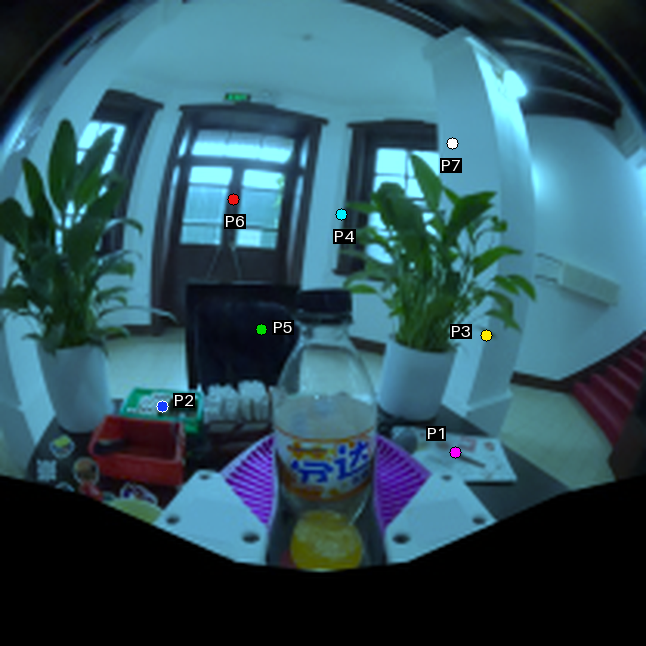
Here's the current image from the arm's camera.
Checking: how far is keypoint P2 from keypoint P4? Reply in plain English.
Somewhere around 3228 mm.
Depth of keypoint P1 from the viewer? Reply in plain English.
Looks like 413 mm.
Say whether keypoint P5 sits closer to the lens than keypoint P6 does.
yes
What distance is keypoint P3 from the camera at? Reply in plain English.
Keypoint P3 sits about 1060 mm away.
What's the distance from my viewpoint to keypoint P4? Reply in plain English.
3192 mm, roughly.
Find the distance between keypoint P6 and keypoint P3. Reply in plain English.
roughly 3258 mm
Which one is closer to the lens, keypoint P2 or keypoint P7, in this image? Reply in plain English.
Keypoint P2 is closest.
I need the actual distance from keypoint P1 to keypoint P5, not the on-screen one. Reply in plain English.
672 mm
